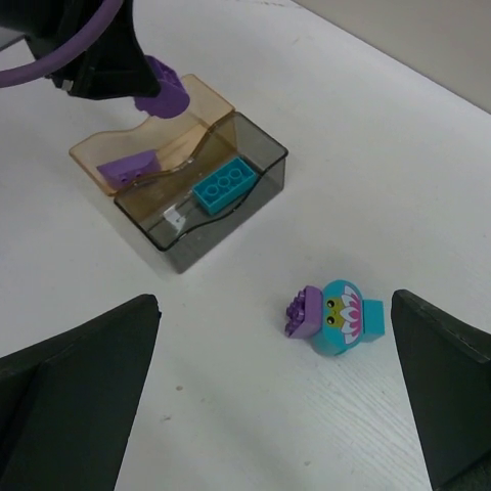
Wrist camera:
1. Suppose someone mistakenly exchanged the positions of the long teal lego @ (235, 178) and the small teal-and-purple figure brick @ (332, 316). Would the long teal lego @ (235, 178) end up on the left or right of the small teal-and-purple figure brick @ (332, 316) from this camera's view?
Right
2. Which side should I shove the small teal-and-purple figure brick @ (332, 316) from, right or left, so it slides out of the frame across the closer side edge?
Left
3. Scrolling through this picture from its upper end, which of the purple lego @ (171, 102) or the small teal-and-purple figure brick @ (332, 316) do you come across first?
The purple lego
